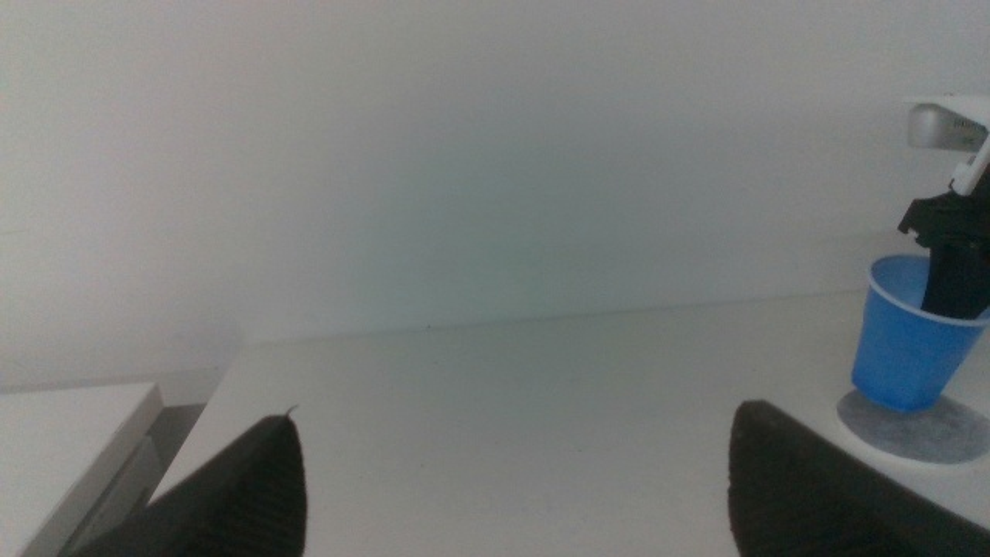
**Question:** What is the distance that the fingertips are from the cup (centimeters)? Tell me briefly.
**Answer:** Estimated at 39 centimetres.

